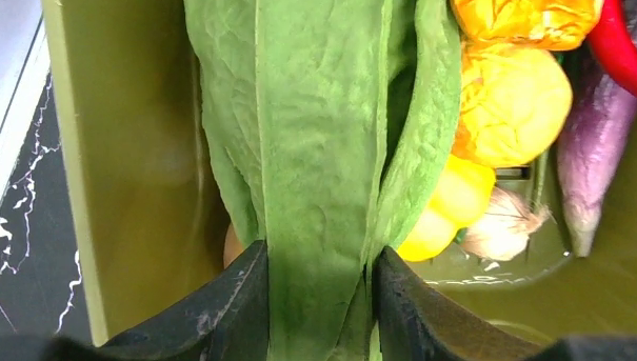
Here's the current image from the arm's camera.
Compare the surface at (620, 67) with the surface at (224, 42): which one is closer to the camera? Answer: the surface at (224, 42)
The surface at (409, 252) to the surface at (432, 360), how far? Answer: 0.138m
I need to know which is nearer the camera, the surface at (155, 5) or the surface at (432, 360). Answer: the surface at (432, 360)
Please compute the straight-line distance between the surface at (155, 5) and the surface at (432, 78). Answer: 0.108m
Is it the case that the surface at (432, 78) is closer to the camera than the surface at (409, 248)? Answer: yes
